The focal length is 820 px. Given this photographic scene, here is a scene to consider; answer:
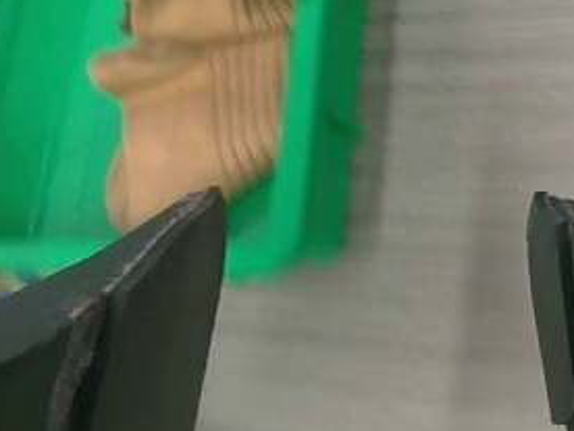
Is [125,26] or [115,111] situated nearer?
[125,26]

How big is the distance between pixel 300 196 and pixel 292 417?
0.096 metres

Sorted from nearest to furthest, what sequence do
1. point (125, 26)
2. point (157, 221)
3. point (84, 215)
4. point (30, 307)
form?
point (30, 307) < point (157, 221) < point (125, 26) < point (84, 215)

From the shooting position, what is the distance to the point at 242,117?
334 mm

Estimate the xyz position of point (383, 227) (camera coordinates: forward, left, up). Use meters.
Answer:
(0.313, -0.037, -0.005)

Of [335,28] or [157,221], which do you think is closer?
[157,221]

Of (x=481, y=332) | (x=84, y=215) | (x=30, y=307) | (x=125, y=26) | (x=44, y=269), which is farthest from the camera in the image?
(x=84, y=215)

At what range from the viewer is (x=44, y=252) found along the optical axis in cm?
31.0

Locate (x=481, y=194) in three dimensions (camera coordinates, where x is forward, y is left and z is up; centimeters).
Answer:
(29.7, -7.2, 0.8)

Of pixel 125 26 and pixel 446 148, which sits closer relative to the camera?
pixel 446 148

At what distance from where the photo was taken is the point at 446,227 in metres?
0.300

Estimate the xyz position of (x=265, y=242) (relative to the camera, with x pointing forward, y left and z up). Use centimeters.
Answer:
(26.4, 0.6, -0.8)

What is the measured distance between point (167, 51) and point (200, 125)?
0.041 meters

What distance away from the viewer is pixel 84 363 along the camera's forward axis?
0.300 ft

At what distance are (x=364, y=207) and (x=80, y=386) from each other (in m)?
0.235

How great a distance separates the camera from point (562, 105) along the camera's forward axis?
11.35 inches

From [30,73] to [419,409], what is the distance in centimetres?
26.5

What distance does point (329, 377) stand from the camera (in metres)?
0.310

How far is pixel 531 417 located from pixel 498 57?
13.3 cm

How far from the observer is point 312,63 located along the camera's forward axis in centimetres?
27.2

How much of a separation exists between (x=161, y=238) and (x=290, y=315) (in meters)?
0.204

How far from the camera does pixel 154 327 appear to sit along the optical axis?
0.115 metres

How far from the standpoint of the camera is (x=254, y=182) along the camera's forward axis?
0.336 m
